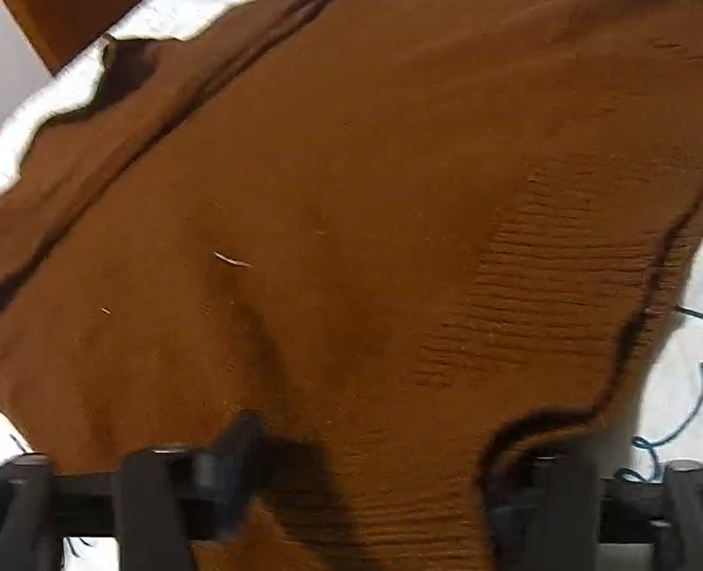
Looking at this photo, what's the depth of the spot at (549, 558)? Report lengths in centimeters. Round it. The spot at (549, 558) is at a depth of 7 cm.
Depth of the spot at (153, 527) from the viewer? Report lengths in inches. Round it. The z-distance from the camera to the spot at (153, 527) is 3 in.
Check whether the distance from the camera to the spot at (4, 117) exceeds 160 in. nope
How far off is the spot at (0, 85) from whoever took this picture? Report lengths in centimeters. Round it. The spot at (0, 85) lies at roughly 220 cm from the camera.
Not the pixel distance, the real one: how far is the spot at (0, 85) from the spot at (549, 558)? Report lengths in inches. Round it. The 3D distance between the spot at (0, 85) and the spot at (549, 558) comes to 106 in.
